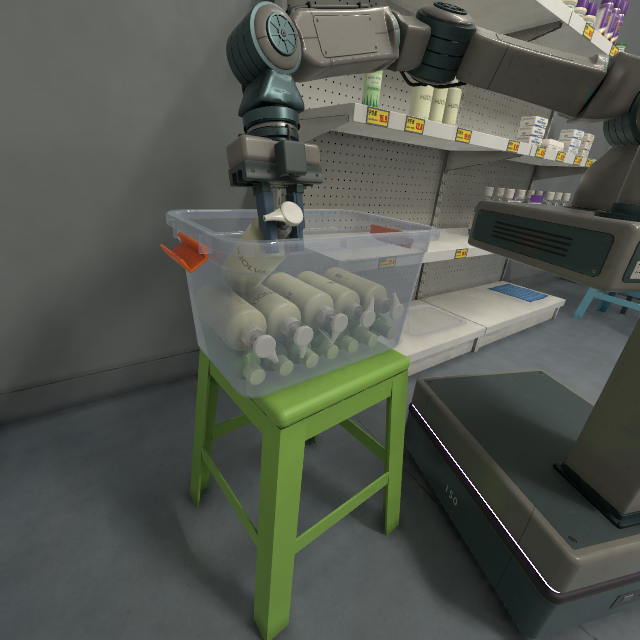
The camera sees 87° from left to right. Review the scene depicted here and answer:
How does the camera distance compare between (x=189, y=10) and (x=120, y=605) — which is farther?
(x=189, y=10)

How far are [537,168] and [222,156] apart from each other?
1.962 meters

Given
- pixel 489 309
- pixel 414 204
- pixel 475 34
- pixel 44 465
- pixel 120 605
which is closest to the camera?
pixel 475 34

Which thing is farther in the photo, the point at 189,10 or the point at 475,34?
the point at 189,10

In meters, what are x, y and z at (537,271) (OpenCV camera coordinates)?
(1.797, -0.401, 2.783)

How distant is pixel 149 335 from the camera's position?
3.726 ft

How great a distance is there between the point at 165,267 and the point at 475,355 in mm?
1385

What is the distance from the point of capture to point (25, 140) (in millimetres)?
795

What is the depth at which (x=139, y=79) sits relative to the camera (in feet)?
2.862

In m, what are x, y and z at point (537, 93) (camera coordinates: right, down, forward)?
(0.362, -0.377, 0.561)

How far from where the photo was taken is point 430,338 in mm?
1412

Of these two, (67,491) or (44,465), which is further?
(44,465)

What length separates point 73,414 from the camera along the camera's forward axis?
1.041m

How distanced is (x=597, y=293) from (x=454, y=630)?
2186 mm

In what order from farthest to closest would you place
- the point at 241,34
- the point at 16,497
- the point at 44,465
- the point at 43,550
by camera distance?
the point at 44,465, the point at 16,497, the point at 43,550, the point at 241,34

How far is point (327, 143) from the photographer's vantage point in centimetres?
120.3

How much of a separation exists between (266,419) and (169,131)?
894mm

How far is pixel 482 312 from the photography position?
1746 mm

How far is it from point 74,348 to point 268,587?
2.899 feet

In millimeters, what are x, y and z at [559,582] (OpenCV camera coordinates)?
(373, 409, 524)

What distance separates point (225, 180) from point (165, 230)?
0.250m

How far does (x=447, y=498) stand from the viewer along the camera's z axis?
2.599 feet

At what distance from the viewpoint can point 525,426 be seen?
771mm
